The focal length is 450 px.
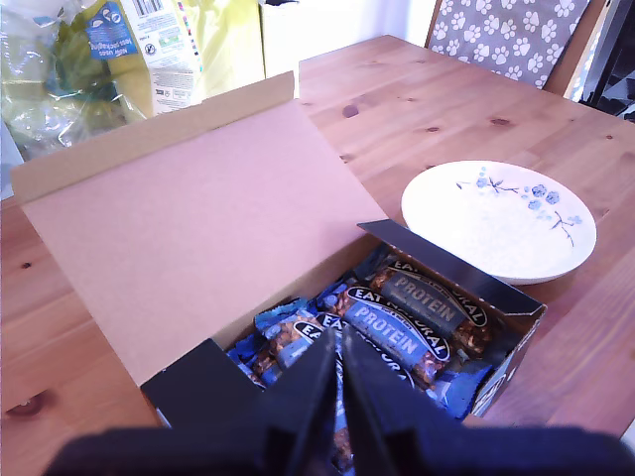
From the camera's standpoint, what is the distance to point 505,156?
623 mm

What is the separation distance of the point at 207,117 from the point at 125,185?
8.3cm

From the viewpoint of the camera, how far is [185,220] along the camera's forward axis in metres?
0.319

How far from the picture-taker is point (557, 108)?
2.391 feet

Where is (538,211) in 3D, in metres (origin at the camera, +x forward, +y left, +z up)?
(0.511, -0.242, 0.036)

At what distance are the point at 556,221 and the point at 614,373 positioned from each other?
0.587 ft

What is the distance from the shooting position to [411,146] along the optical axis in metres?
0.644

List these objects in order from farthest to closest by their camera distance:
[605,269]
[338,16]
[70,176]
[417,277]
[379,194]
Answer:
1. [338,16]
2. [379,194]
3. [605,269]
4. [417,277]
5. [70,176]

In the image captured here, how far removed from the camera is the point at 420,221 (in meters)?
0.488

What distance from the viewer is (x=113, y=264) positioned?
29.0 cm

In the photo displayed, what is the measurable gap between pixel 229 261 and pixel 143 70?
394 mm

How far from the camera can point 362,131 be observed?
0.677m

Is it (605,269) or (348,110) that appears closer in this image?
(605,269)

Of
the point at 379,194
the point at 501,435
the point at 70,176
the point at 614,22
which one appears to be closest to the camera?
the point at 501,435

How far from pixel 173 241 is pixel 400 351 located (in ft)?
0.584

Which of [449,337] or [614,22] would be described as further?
[614,22]

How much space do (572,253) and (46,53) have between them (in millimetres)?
640

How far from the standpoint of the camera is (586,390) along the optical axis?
0.364 meters

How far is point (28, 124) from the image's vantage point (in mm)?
567

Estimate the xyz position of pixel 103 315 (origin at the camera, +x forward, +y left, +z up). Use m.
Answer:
(0.276, 0.135, -0.044)

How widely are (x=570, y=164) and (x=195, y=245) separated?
522 millimetres

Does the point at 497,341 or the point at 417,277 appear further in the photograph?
the point at 417,277

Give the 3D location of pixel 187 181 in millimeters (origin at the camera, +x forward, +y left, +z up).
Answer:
(332, 101, 45)
